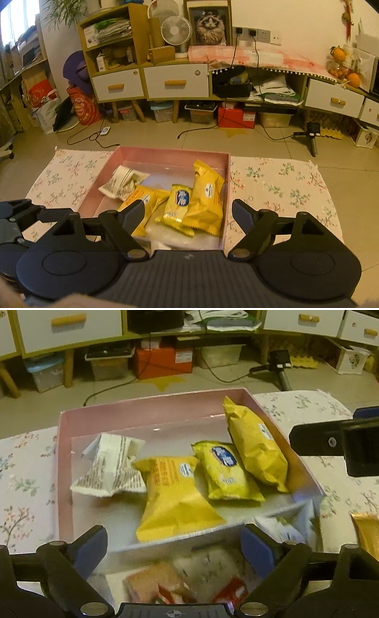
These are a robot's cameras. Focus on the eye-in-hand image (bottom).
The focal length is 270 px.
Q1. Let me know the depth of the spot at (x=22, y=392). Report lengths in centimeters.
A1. 94.4 cm

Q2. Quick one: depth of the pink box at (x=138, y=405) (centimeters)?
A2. 34.2 cm

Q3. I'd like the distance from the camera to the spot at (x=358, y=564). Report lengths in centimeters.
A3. 7.9 cm

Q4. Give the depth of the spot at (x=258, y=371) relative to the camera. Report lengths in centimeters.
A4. 115.9 cm

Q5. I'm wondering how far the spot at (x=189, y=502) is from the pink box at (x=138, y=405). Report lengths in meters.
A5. 0.172 m

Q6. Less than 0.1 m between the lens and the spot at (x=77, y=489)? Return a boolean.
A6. False

